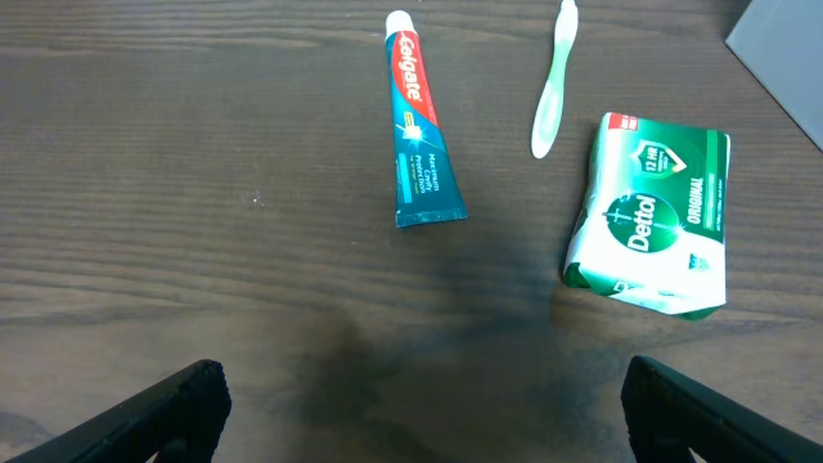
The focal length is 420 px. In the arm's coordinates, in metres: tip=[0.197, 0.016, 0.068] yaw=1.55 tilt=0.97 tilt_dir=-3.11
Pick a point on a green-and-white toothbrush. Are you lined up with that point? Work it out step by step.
Green-and-white toothbrush: at (549, 108)
Going straight down, the gripper lands at: (425, 416)
Error right in the image ~ 0.069 m
Error up in the image ~ 0.154 m
Image right, in the arm's axes = (cos(yaw), sin(yaw)) = (cos(1.55), sin(1.55)) = (0.021, 1.000)
Image up, in the arm's axes = (-sin(yaw), cos(yaw)) = (-1.000, 0.021)
Move = error right * image right + error up * image up = 0.069 * (0.021, 1.000) + 0.154 * (-1.000, 0.021) = (-0.153, 0.072) m
Goal = tip + move = (0.197, 0.016) + (-0.153, 0.072) = (0.044, 0.088) m
Distance to move = sqrt((-0.153)**2 + 0.072**2) = 0.169 m
Lined up (within 0.02 m)? 0.169 >= 0.02, so no
